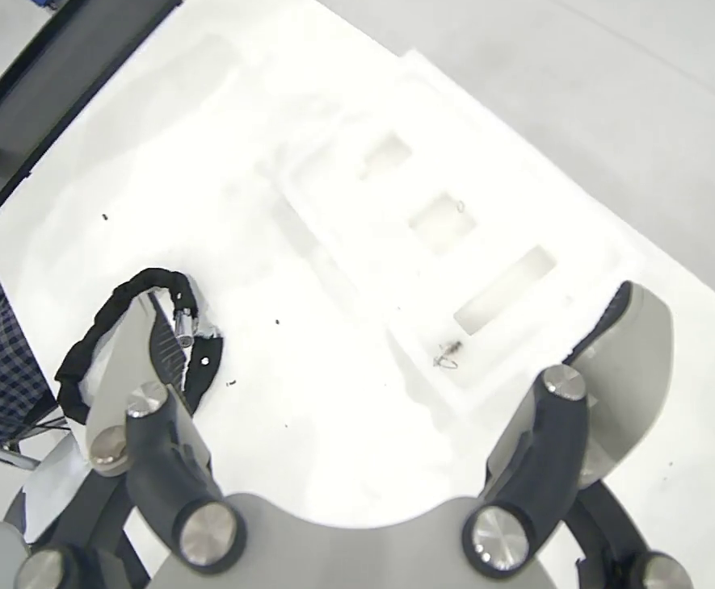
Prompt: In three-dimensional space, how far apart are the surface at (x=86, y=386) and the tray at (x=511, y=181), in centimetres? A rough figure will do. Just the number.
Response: 54

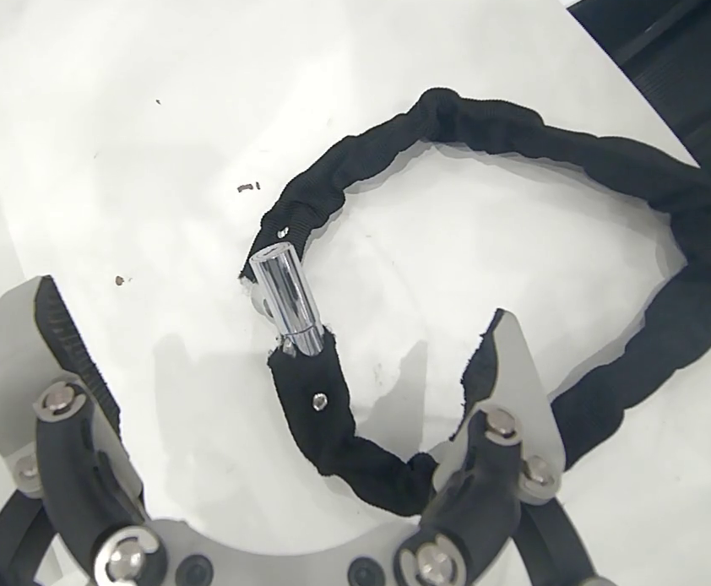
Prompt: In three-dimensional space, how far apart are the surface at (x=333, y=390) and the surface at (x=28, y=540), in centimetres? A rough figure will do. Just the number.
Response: 12

